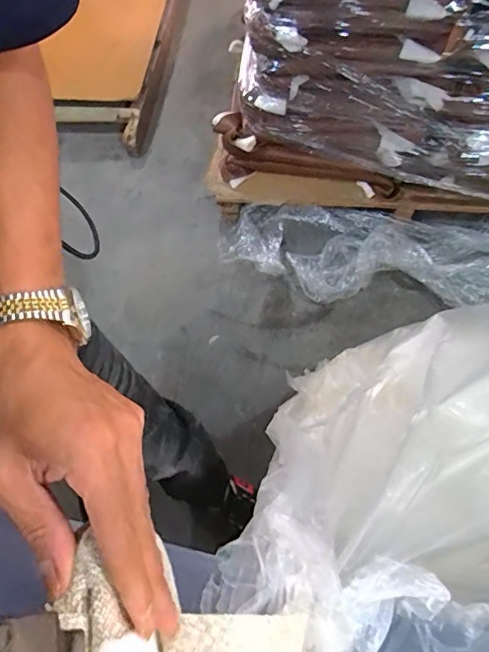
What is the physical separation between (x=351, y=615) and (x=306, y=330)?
3.032 feet

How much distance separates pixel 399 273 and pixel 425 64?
0.514m

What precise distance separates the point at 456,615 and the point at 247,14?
3.520 feet

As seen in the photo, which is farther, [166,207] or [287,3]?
[166,207]

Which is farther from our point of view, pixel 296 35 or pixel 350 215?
pixel 350 215

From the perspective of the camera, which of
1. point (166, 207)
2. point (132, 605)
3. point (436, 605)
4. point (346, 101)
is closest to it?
point (132, 605)

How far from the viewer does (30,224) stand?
0.293 m

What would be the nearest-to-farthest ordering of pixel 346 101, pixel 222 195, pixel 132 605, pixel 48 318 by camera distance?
1. pixel 132 605
2. pixel 48 318
3. pixel 346 101
4. pixel 222 195

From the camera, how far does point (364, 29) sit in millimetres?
934

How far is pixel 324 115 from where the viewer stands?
1122 mm

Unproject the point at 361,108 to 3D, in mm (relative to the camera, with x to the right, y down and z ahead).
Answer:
(262, -487, 1077)

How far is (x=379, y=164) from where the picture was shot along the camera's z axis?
1181mm

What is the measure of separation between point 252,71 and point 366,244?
1.697 ft

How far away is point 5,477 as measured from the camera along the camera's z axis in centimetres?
25.5

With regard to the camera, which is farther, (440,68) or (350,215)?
(350,215)

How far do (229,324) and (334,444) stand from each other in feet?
2.147

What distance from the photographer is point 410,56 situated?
0.953 m

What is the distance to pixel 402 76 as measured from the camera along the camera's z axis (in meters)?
0.995

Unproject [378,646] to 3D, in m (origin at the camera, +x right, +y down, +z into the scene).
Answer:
(0.092, 0.218, 0.392)

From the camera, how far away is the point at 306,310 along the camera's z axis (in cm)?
131.5

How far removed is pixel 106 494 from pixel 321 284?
1.100 m

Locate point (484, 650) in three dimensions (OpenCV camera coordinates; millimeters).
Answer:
(168, 224, 401)

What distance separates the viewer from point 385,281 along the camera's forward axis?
1.314 m
